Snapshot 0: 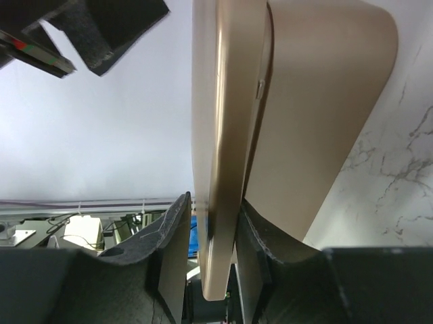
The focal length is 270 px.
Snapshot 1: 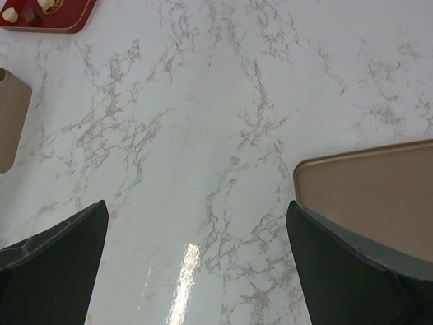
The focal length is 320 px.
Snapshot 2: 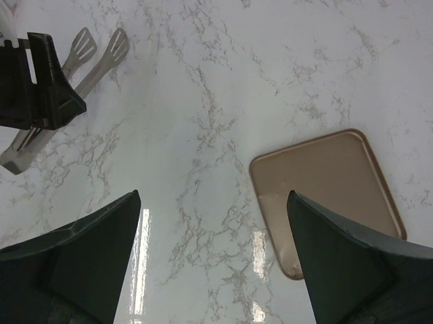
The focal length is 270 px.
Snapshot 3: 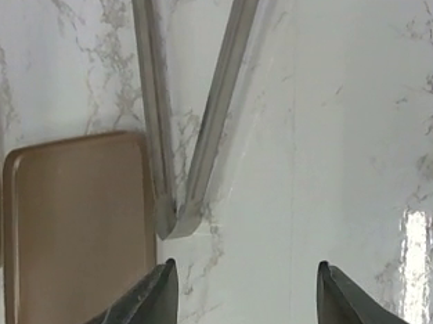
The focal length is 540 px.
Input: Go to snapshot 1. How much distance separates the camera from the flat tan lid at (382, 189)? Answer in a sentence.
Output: As far as I can tell, the flat tan lid at (382, 189) is 387 mm from the camera.
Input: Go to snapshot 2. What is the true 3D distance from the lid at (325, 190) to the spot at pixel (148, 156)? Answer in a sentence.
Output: Between the lid at (325, 190) and the spot at pixel (148, 156), the distance is 275 mm.
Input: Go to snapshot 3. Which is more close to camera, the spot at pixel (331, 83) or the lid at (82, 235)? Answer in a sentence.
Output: In the depth comparison of the spot at pixel (331, 83) and the lid at (82, 235), the closer one is the spot at pixel (331, 83).
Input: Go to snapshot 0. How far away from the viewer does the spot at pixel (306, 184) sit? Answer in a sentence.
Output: The z-distance from the camera to the spot at pixel (306, 184) is 150 mm.
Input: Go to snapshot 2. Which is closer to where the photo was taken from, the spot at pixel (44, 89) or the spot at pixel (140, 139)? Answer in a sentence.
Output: Of the spot at pixel (140, 139) and the spot at pixel (44, 89), the one nearer the lens is the spot at pixel (44, 89).
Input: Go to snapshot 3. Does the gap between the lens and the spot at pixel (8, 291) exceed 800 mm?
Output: nope
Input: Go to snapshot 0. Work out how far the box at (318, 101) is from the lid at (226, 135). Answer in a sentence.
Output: Between the box at (318, 101) and the lid at (226, 135), the distance is 47 mm.
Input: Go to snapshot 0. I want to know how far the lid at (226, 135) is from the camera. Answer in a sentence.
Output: The camera sees the lid at (226, 135) at a depth of 98 mm.
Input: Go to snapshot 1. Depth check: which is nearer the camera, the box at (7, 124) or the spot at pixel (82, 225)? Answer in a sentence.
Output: The nearer to the camera, of the box at (7, 124) and the spot at pixel (82, 225), is the spot at pixel (82, 225).
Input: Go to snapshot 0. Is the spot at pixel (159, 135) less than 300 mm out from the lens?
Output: nope
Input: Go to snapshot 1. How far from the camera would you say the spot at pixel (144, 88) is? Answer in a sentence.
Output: The photo places the spot at pixel (144, 88) at a depth of 533 mm.
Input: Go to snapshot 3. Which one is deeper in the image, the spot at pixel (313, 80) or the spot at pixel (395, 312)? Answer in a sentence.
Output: Out of the spot at pixel (395, 312) and the spot at pixel (313, 80), the one further from the camera is the spot at pixel (313, 80).
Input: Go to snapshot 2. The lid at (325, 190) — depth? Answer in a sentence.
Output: In camera coordinates, the lid at (325, 190) has a depth of 393 mm.
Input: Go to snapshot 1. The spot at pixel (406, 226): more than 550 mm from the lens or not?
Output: nope
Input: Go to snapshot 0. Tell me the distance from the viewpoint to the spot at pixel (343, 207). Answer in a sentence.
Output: Relative to the camera, the spot at pixel (343, 207) sits at a depth of 142 mm.
